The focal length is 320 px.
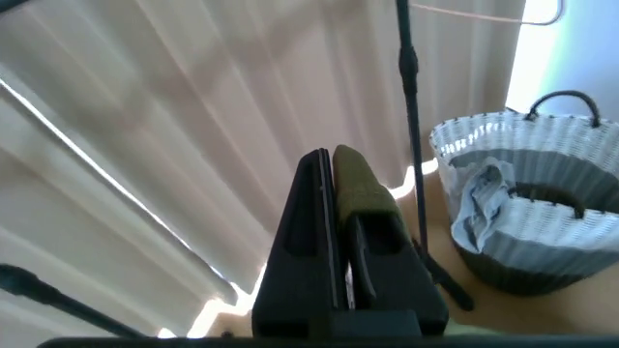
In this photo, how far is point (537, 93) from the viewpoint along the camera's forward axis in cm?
118.9

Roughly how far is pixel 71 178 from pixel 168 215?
0.783 ft

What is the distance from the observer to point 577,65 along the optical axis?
3.362 ft

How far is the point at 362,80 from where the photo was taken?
90.9 centimetres

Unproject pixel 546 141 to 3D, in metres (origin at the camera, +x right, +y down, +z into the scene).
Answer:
(0.639, -0.084, 0.820)

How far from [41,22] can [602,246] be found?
1.132 meters

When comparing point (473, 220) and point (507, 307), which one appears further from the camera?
point (507, 307)

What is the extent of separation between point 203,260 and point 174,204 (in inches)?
9.62

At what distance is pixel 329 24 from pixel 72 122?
0.589 metres

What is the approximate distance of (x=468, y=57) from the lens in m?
1.064

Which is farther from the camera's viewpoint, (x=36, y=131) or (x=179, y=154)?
(x=179, y=154)

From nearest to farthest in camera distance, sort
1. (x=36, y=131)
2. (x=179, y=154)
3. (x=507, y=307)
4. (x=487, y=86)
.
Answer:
(x=36, y=131) < (x=179, y=154) < (x=507, y=307) < (x=487, y=86)

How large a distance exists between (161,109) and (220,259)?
0.549 meters

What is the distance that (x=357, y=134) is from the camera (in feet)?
3.339

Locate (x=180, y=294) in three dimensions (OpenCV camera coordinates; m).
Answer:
(-0.429, 0.412, 1.054)

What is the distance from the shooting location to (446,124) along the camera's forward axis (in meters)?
0.898

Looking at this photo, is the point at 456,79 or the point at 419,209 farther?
the point at 456,79

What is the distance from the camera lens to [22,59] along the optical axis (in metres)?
0.515

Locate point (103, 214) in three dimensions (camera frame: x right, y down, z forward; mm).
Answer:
(-501, 100, 762)

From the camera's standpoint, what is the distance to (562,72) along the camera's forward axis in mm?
1072

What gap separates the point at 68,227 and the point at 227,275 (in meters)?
0.505

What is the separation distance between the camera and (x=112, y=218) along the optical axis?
77.5 centimetres

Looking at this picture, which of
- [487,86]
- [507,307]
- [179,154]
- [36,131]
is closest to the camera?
[36,131]
